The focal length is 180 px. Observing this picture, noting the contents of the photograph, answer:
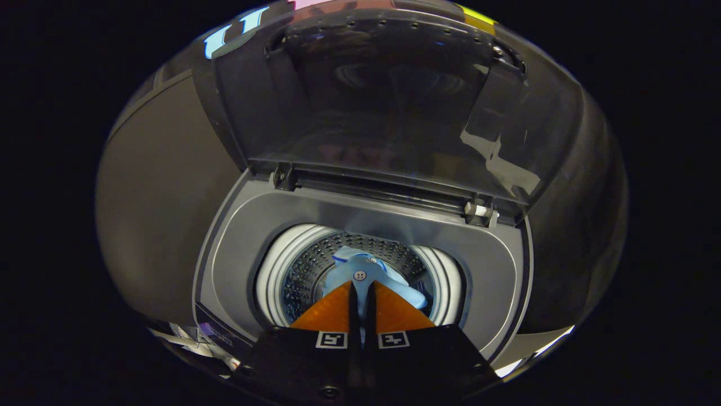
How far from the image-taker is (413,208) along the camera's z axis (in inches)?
9.05

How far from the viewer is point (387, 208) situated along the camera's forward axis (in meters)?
0.232

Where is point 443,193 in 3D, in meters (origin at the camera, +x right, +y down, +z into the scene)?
(0.101, -0.019, 0.220)

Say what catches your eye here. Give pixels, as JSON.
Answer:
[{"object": "drum", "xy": [304, 270]}]

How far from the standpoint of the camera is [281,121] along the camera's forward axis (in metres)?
0.175

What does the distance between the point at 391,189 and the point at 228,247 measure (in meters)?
0.249

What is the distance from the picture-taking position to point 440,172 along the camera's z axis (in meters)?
0.191

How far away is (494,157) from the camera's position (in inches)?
5.98

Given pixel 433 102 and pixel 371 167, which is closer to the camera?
pixel 433 102

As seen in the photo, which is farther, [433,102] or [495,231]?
[495,231]

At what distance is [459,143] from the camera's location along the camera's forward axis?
0.154 meters

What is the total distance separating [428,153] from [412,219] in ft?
0.324

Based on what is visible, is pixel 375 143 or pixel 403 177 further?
pixel 403 177

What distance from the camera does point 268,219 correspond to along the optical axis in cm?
27.3

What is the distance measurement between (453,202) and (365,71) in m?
0.210

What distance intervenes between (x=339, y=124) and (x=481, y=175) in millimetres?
171

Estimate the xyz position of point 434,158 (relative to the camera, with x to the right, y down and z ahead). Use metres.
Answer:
(0.073, -0.059, 0.177)

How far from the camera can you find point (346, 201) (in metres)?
0.240
